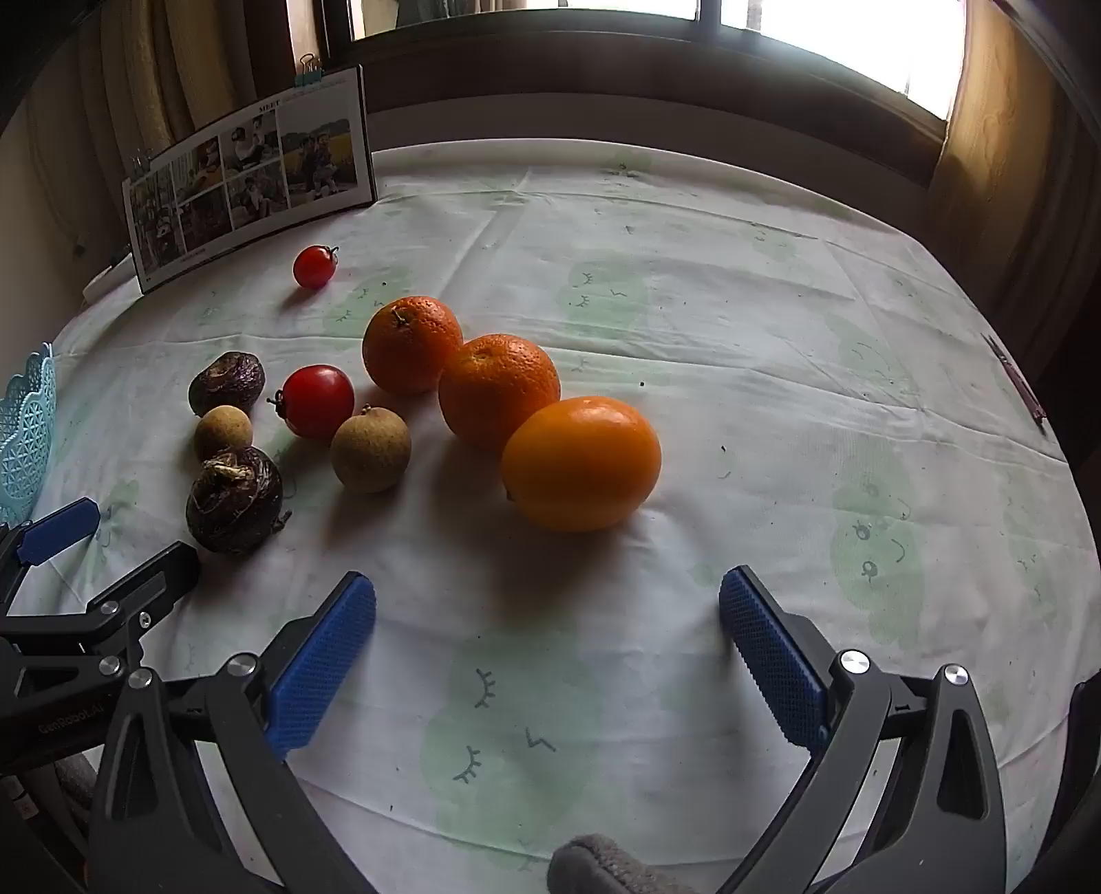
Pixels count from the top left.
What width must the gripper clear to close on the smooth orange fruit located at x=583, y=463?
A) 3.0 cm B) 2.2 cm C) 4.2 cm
C) 4.2 cm
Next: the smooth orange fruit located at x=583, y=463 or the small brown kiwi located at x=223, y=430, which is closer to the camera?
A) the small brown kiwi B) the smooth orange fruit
B) the smooth orange fruit
